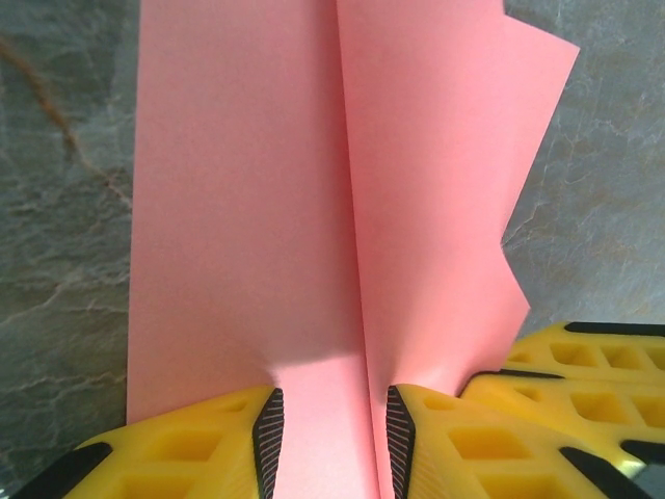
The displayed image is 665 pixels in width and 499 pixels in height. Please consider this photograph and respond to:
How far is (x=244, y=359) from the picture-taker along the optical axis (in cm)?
8.3

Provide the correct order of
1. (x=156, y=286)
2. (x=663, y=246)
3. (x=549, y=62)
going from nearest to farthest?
(x=156, y=286)
(x=549, y=62)
(x=663, y=246)

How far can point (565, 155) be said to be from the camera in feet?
0.426

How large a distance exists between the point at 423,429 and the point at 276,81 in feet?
0.203

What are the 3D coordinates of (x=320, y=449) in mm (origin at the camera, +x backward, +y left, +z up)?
(-108, 2, -53)

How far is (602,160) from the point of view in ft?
0.484

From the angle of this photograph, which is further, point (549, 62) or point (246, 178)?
point (549, 62)

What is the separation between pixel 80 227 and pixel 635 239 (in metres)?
0.242

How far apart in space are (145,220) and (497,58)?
8.3 cm

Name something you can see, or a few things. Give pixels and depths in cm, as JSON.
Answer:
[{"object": "paper", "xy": [250, 208], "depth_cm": 7.1}]

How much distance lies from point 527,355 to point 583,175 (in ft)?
0.231

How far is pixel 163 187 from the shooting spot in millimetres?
61

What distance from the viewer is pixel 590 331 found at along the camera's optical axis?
12.3 centimetres

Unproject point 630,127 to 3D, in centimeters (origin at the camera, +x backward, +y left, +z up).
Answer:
(-15.0, -11.3, 4.6)

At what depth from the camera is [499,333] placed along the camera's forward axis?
0.119 metres

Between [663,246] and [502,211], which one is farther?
[663,246]

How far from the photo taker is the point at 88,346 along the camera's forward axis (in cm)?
6.3

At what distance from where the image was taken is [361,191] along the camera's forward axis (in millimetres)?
84
